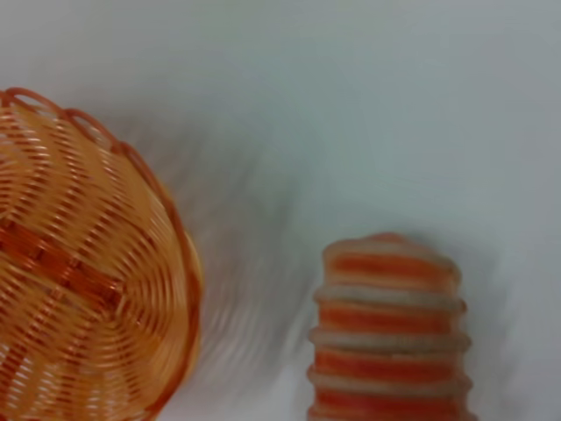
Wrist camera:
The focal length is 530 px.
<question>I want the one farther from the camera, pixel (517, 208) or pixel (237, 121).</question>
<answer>Pixel (237, 121), it's more distant.</answer>
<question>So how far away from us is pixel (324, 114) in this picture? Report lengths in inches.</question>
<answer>Pixel (324, 114) sits about 9.8 inches away.</answer>
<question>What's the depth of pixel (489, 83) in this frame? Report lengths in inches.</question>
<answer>Roughly 9.3 inches.</answer>
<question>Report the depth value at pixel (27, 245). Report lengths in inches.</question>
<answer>About 9.8 inches from the camera.</answer>
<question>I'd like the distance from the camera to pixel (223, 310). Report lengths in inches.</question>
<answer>I'd say 9.5 inches.</answer>
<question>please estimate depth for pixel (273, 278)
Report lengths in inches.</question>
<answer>Somewhere near 9.4 inches.</answer>
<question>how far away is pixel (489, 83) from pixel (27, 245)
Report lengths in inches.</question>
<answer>Just about 8.7 inches.</answer>
